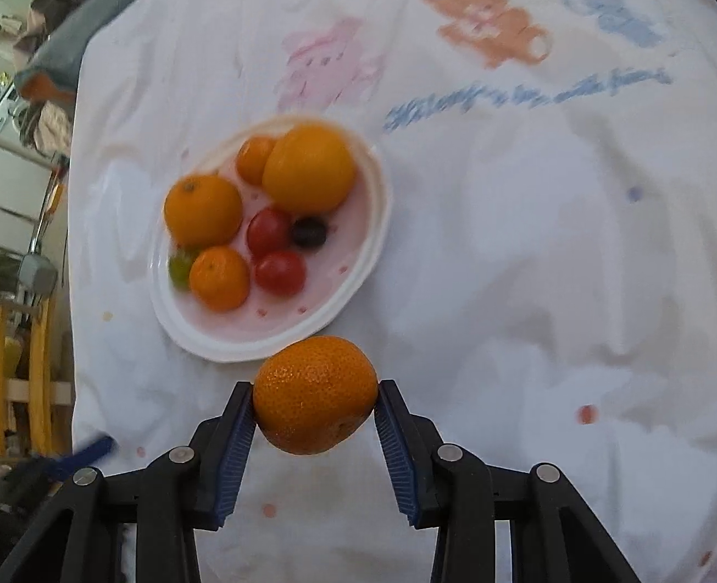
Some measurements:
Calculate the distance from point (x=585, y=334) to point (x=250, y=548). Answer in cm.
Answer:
24.5 centimetres.
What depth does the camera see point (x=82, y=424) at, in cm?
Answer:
23.2 centimetres.
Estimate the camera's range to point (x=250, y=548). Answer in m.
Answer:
0.170 metres.
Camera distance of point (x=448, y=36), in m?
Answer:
0.222 metres.
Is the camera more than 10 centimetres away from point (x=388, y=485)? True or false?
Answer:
True.
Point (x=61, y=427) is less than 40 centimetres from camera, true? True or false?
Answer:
False.
